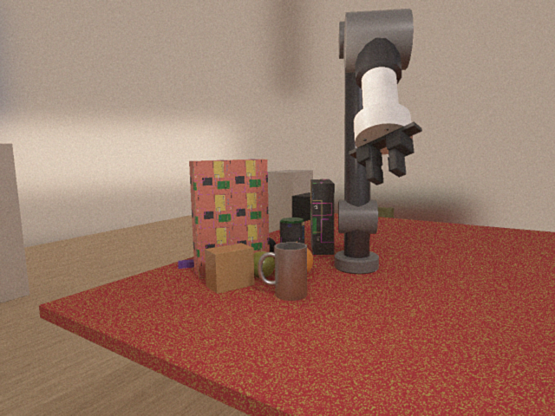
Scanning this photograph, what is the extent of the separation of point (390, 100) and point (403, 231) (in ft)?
3.24

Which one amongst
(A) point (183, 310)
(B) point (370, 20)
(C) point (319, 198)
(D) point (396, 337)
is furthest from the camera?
(C) point (319, 198)

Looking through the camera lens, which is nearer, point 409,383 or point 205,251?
point 409,383

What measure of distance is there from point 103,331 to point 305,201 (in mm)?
2353

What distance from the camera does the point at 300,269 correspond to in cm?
79.7

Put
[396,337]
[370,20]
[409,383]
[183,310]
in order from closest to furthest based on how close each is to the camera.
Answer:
[409,383]
[370,20]
[396,337]
[183,310]

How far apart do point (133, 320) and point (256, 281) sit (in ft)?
0.97

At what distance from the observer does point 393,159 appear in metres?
0.49

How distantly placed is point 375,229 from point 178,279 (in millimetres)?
493

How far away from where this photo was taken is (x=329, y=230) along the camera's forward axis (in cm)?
112.9

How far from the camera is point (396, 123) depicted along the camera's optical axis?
1.614 feet

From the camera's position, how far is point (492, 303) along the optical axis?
76.8cm

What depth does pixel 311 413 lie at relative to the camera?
0.46 metres

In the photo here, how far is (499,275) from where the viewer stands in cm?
93.7

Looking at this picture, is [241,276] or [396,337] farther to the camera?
[241,276]

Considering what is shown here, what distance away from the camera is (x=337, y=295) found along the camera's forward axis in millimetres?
827

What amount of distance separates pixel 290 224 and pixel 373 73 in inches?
20.66

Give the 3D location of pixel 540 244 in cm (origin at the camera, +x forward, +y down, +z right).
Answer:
(121.4, 11.4, 81.2)

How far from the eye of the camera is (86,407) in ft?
5.71

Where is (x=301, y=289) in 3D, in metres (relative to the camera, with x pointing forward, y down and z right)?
(0.804, 0.167, 0.049)

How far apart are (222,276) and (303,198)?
2.15 metres

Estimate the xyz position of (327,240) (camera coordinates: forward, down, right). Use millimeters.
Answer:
(1134, 94, 144)

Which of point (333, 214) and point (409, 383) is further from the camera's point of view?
point (333, 214)
